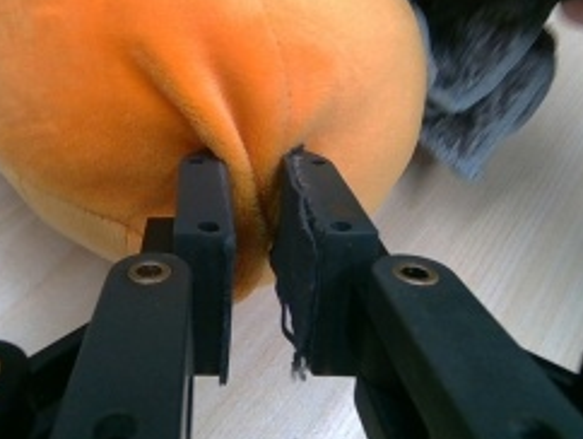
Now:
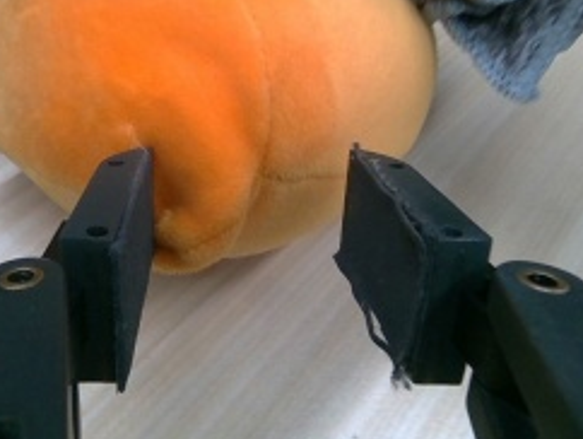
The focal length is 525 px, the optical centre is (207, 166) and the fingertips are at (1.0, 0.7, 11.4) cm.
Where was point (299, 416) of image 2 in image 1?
[242, 418]
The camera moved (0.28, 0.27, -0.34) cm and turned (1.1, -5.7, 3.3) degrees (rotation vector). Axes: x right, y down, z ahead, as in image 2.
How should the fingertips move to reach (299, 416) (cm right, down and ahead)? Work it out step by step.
Same point in image 1: (242, 418)
Lens distortion: small
Without the rotation = (242, 418) rotated by (-1.1, 5.7, -3.3) degrees = (311, 430)
Shift in y = 430 - 416 = 14 px
Pixels from centre = 430 - 166 = 264 px
Depth = (focal length * move down - pixels from centre * move ahead) / shift = (525 * 0.27 - 264 * (-0.34)) / 14 = (141.75 - (-89.76)) / 14 = 231.51 / 14 = 16.5 cm
Right of the camera = (x - centre x) * depth / focal length = (299 - 207) * 16.5 / 525 = 2.9 cm
Down from the camera = (y - centre y) * depth / focal length = (416 - 166) * 16.5 / 525 = 7.9 cm
From the fingertips = (right, down, depth) - fingertips = (2.9, 7.9, 16.5) - (1.0, 0.7, 11.4) = (1.9, 7.2, 5.1) cm
Between the fingers? no
